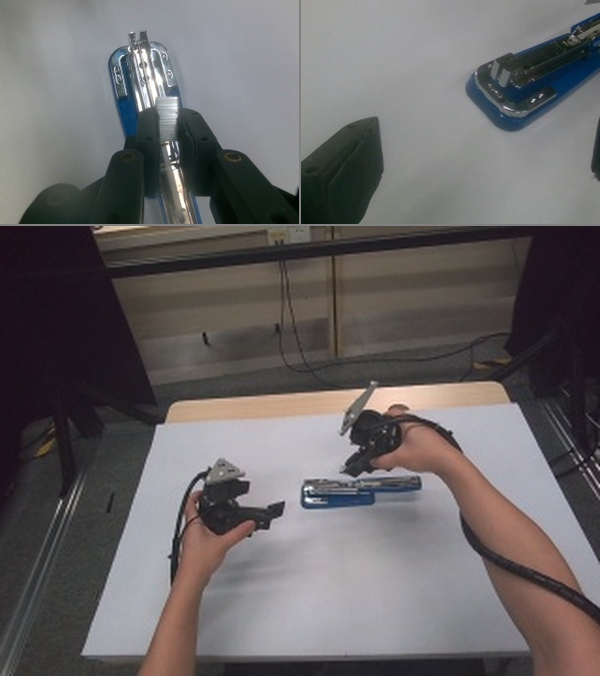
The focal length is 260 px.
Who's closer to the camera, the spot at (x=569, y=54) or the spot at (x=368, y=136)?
the spot at (x=368, y=136)
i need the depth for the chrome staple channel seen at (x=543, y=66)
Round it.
19cm
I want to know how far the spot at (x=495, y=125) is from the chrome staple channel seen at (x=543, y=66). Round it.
6cm
